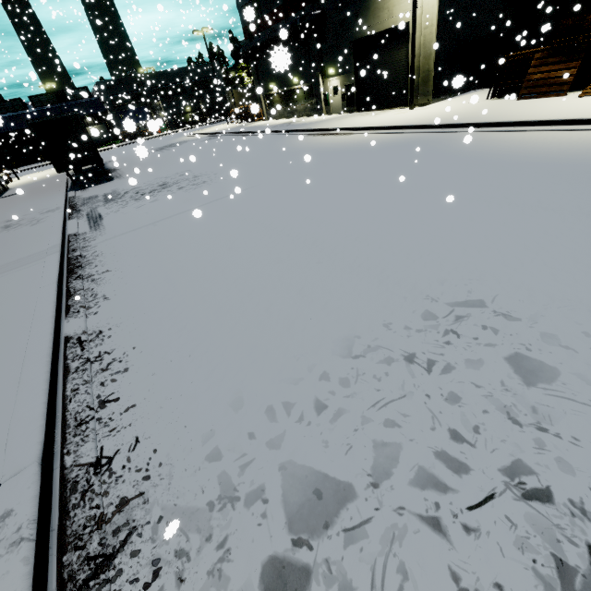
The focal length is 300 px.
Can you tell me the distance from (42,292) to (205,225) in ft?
13.6

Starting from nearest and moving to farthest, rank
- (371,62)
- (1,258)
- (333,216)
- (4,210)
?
(333,216) → (1,258) → (4,210) → (371,62)

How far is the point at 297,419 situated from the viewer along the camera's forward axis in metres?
3.09

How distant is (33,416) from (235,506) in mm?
2675

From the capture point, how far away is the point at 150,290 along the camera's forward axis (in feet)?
19.8

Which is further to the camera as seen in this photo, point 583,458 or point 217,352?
point 217,352

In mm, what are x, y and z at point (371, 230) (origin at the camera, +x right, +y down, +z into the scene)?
(1642, -1403, 6367)

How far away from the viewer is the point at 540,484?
7.43ft

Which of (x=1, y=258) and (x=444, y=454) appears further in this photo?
(x=1, y=258)

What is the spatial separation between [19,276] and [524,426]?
33.6 ft

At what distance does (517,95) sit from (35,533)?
2213cm

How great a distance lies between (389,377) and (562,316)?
7.43 feet

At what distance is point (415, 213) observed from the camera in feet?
21.9

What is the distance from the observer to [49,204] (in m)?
15.2

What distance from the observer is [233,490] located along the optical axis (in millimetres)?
2635

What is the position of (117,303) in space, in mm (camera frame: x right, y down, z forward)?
(-3520, 155, 5852)

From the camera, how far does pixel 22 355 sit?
4.52 meters

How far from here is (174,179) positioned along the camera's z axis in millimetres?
15766

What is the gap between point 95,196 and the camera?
16156 millimetres

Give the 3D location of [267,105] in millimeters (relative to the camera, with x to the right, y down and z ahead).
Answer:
(-3256, -21935, 34156)

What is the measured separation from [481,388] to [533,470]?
30.8 inches

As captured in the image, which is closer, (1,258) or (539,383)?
(539,383)

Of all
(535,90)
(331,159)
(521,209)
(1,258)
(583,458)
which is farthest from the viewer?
(535,90)
